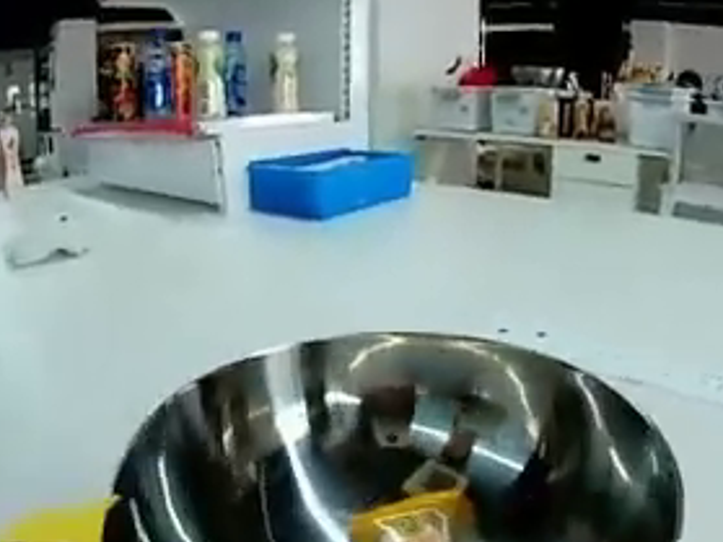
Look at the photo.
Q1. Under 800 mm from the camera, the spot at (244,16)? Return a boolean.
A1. false

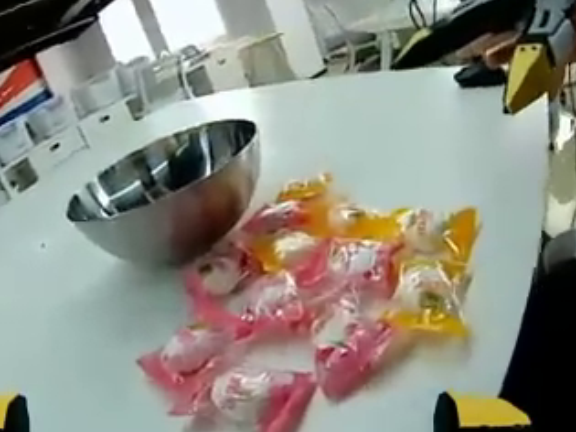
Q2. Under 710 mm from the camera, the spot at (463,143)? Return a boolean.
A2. true

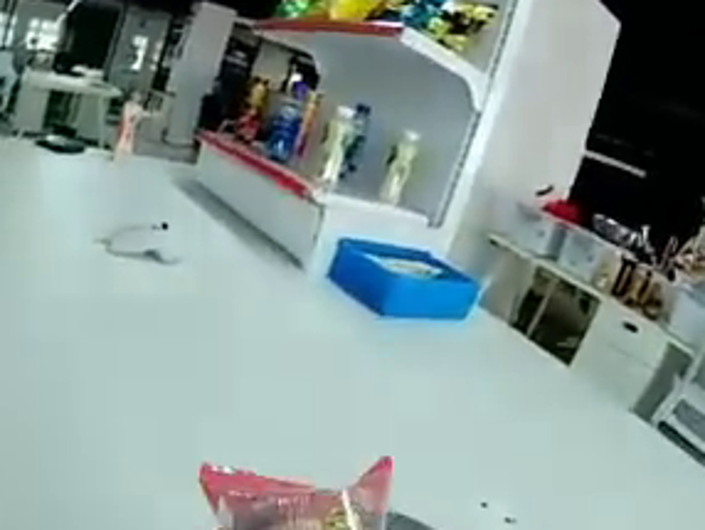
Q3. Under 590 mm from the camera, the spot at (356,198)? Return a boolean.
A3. false

